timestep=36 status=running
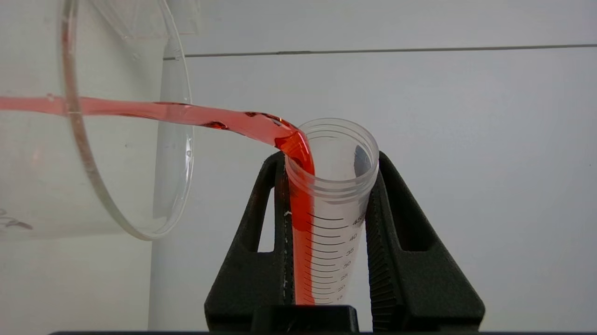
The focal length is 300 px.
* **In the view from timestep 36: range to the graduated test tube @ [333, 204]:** 13.8 cm.
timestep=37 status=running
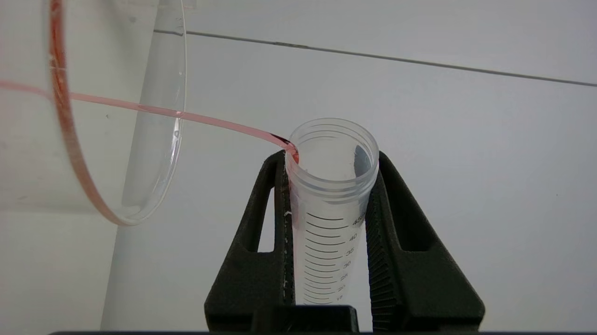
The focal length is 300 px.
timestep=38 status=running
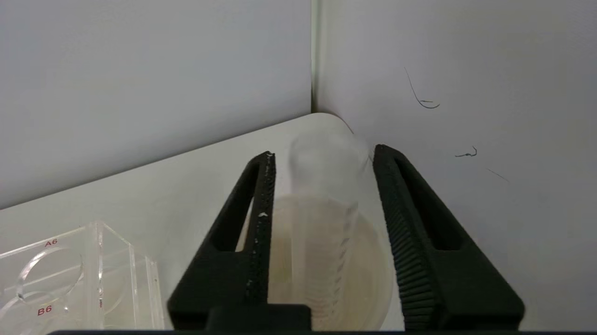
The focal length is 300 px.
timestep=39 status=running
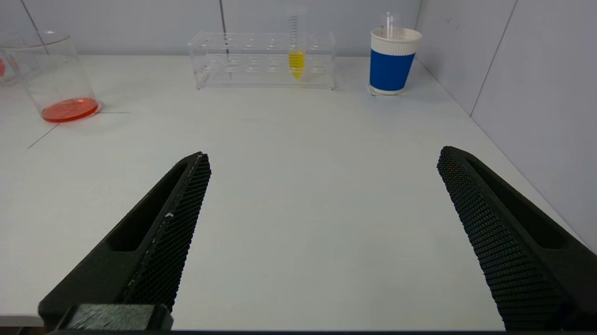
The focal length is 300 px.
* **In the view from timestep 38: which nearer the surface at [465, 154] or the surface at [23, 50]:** The surface at [465, 154].
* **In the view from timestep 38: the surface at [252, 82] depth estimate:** 28.4 cm.
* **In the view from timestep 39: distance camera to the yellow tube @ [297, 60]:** 50.3 cm.
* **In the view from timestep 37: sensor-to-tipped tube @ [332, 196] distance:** 14.1 cm.
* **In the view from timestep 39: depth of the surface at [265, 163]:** 35.5 cm.
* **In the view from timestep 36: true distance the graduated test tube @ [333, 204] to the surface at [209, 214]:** 25.2 cm.
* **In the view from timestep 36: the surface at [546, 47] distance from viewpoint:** 43.8 cm.
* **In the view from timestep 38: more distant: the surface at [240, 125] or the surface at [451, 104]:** The surface at [240, 125].
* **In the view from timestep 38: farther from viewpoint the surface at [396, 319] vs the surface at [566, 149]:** The surface at [396, 319].
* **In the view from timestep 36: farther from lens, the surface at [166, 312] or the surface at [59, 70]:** The surface at [166, 312].
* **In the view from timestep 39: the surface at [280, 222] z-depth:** 28.4 cm.
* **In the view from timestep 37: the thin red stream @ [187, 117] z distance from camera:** 36.2 cm.
